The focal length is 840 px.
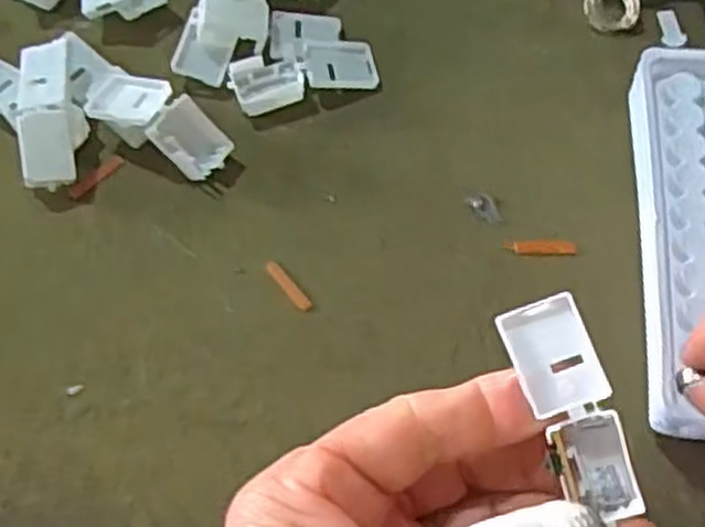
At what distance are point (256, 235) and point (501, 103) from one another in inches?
4.22

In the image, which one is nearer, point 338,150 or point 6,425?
point 6,425

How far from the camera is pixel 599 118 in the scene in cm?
31.4

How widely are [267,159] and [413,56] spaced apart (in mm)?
72

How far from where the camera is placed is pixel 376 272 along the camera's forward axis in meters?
0.292

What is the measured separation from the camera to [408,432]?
206 mm

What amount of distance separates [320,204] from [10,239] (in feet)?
0.355

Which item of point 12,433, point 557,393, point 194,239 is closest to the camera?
point 557,393

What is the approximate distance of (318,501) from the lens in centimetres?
19.2

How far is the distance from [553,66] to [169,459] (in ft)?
0.665

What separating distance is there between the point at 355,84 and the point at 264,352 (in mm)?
109

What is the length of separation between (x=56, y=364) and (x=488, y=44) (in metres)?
0.199

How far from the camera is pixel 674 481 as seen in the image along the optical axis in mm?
265

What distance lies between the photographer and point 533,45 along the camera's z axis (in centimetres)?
33.2

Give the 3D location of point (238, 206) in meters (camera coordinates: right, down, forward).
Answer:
(-0.040, -0.020, 0.302)

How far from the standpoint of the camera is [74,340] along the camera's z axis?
0.280m

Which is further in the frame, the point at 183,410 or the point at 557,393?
the point at 183,410

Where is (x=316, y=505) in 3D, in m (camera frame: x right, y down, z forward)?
(-0.008, 0.055, 0.192)

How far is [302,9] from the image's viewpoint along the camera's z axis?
33.3 centimetres

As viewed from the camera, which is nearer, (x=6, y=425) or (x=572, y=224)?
(x=6, y=425)

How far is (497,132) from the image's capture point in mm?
317

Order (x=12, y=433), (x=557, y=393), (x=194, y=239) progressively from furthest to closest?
(x=194, y=239) → (x=12, y=433) → (x=557, y=393)

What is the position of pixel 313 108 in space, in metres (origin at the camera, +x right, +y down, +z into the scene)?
(-0.014, -0.058, 0.318)
